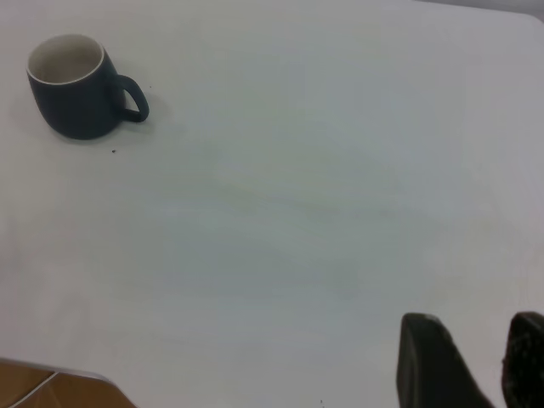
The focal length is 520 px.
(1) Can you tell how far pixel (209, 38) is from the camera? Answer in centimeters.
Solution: It's roughly 67 centimeters from the lens.
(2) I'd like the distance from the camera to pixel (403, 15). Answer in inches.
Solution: It's roughly 27 inches from the lens.
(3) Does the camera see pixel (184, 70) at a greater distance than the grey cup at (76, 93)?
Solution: yes
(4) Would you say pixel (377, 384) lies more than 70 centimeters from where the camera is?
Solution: no
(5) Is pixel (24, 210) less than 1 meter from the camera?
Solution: yes
